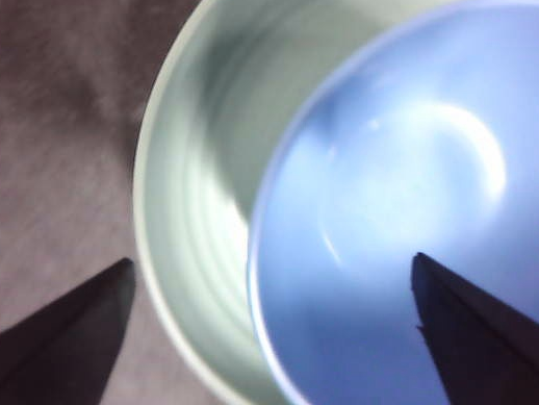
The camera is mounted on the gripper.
Q: The plate located at [210, 114]: which way does the bowl located at [424, 187] have to move to get there, right or left?
A: Left
Q: To steer the gripper toward the plate located at [210, 114], which vertical direction in the image is correct?
A: Up
Q: If the robot picked up the bowl located at [424, 187] and carried it over to the plate located at [210, 114], would it move up or down in the image?
A: Up
